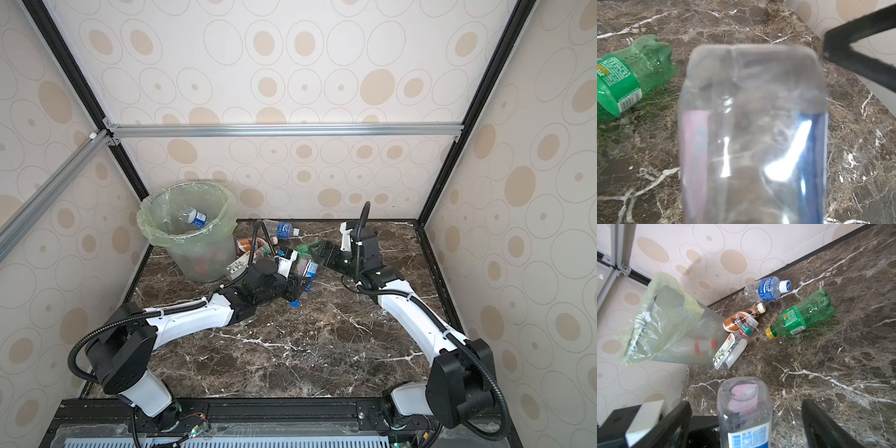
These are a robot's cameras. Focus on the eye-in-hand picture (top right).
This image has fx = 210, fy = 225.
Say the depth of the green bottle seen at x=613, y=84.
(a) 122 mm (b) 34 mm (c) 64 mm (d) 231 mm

d

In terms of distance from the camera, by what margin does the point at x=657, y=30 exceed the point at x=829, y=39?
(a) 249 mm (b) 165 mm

a

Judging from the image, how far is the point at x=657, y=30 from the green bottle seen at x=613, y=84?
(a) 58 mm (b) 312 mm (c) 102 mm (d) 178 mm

d

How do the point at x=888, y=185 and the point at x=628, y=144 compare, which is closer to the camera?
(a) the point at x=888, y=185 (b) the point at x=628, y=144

b

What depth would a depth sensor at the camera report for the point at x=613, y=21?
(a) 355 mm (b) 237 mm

a

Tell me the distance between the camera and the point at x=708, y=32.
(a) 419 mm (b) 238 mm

a

